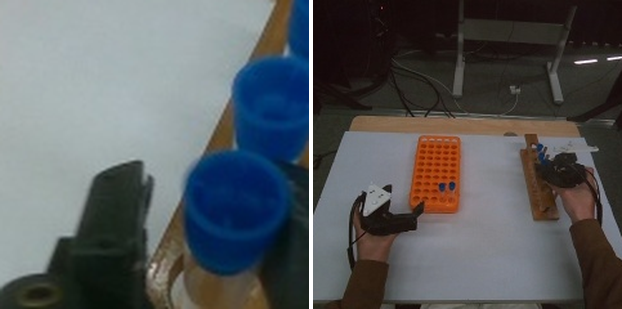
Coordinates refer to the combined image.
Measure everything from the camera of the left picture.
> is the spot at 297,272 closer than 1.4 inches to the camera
no
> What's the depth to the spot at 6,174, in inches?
9.5
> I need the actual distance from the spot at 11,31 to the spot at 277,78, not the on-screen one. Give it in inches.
9.4
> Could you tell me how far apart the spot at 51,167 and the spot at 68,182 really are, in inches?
0.5
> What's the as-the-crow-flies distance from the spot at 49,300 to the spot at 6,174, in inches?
7.0
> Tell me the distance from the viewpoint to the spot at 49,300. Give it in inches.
2.8
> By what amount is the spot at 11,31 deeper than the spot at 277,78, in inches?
8.4
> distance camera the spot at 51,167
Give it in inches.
9.5
